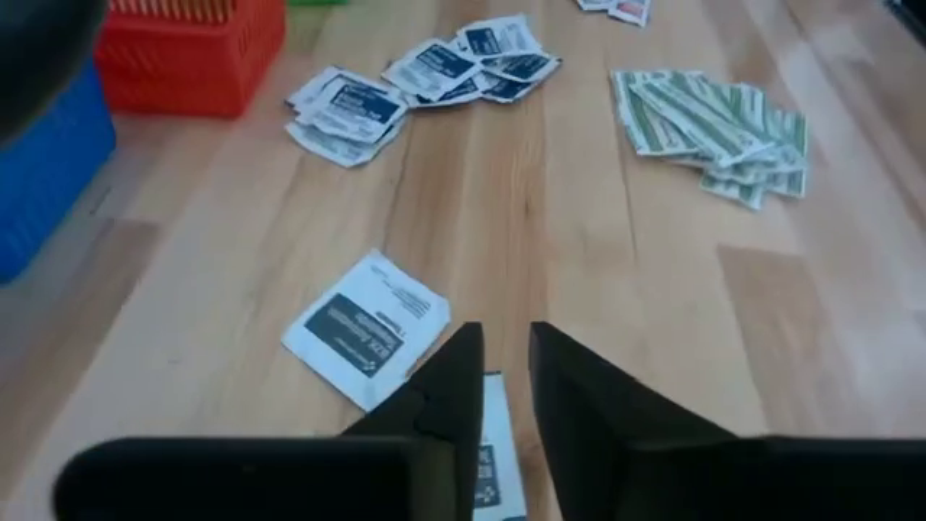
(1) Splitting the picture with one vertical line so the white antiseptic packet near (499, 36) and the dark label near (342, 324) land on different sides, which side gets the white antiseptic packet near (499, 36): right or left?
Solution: right
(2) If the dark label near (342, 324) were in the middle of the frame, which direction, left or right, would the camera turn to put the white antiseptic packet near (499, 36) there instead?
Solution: right
